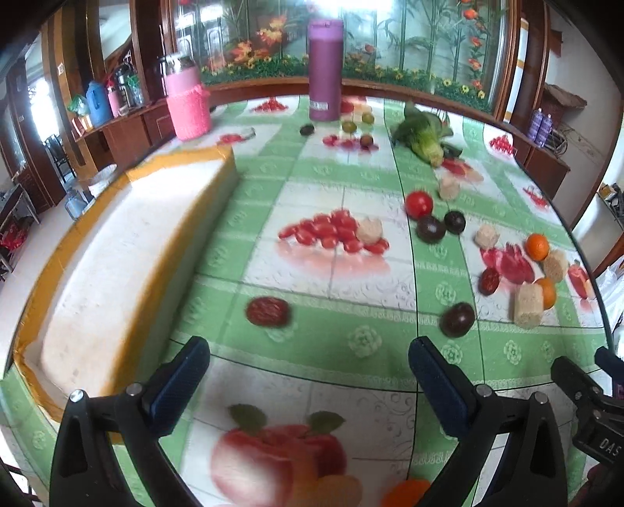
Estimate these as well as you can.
[request] Find the distance between the tomato located at x=418, y=204 and the purple bottle located at x=325, y=70. I need it in centimeters.
[reply] 32.3
[request] In this picture, how far from the camera is the leafy green vegetable located at x=423, y=135? I need it in centimeters.
[reply] 29.1
[request] Determine the additional camera distance of the pink jar located at x=188, y=102 over the tomato located at x=418, y=204. I need it in centimeters.
[reply] 11.2
[request] Compute the norm of the vector from the pink jar located at x=188, y=102 to the dark passion fruit located at x=457, y=320. I need it in centimeters.
[reply] 49.3
[request] Checking: how far is the red date located at x=268, y=311 from the leafy green vegetable located at x=423, y=135? I need it in centimeters.
[reply] 33.6
[request] What is the depth value of the spot at x=367, y=239? I need it in centimeters.
[reply] 19.6
[request] I want the one farther from the camera, the red date located at x=268, y=311 or the spot at x=468, y=182.
[reply] spot at x=468, y=182
